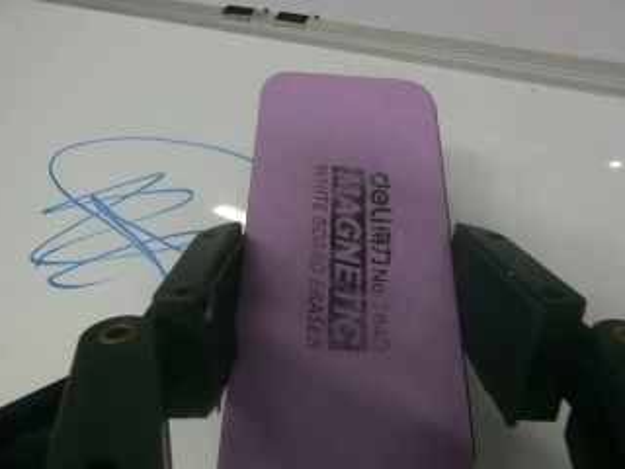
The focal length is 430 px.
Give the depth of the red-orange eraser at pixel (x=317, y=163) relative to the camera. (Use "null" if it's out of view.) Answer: null
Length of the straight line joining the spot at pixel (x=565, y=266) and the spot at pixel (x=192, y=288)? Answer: 12.2 cm
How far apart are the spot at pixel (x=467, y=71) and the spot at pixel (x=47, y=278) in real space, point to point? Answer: 19.8 cm
